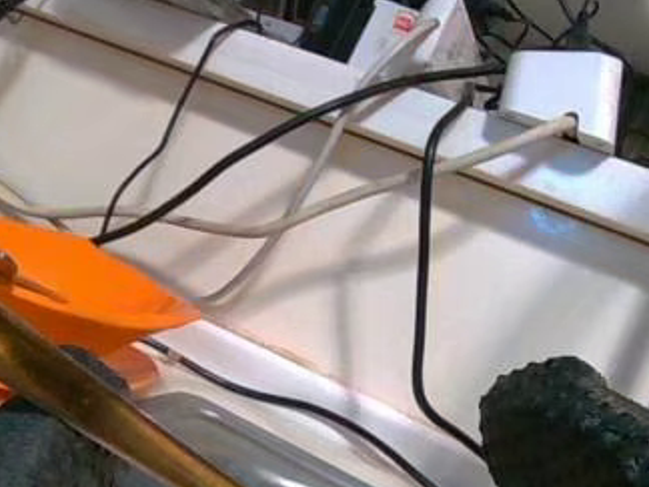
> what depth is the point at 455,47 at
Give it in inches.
22.2 inches
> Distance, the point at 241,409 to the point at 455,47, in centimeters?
28.2 centimeters
